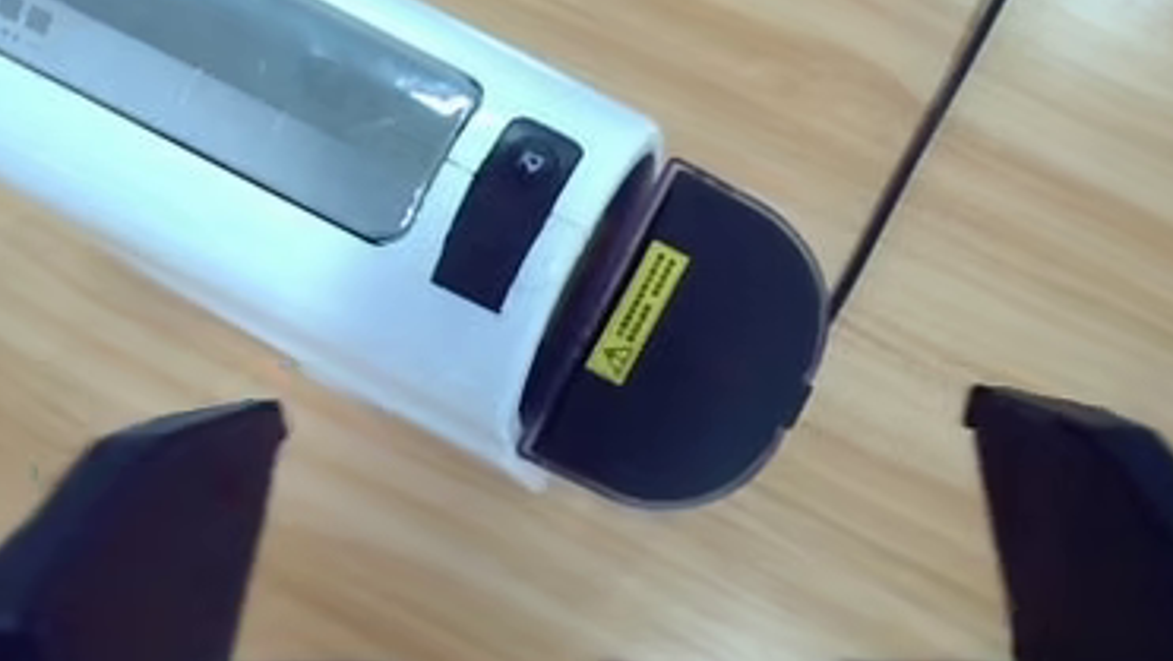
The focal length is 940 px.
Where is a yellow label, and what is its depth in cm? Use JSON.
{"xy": [662, 267], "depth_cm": 28.5}
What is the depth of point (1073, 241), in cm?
46.1
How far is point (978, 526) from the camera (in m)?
0.446
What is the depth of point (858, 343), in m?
0.454
